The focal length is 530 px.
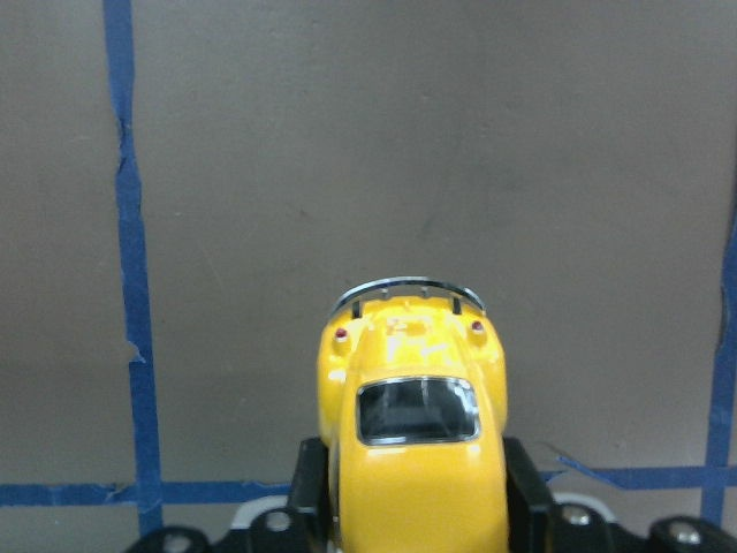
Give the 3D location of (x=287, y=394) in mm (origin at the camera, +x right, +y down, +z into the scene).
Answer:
(-36, 49, 216)

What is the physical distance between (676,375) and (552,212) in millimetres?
86

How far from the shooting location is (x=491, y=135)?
204mm

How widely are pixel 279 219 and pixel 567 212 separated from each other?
0.369 feet

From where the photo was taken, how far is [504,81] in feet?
0.661

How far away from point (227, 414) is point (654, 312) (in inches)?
7.00

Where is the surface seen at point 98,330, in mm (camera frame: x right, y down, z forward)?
(-110, 23, 211)

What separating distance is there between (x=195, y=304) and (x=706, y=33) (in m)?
0.223

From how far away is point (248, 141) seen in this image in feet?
0.665

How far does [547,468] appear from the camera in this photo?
22.2 cm

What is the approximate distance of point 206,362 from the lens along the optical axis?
0.213 metres

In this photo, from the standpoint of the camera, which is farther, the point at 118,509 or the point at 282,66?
the point at 118,509

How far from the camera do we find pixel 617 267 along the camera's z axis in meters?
0.212

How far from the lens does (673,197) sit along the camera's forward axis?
0.685 ft

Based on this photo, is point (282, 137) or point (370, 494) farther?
point (282, 137)

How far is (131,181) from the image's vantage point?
0.204 metres

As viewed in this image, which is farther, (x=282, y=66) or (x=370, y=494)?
(x=282, y=66)

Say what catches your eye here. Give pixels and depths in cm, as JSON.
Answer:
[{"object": "car", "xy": [412, 427], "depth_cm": 11.3}]
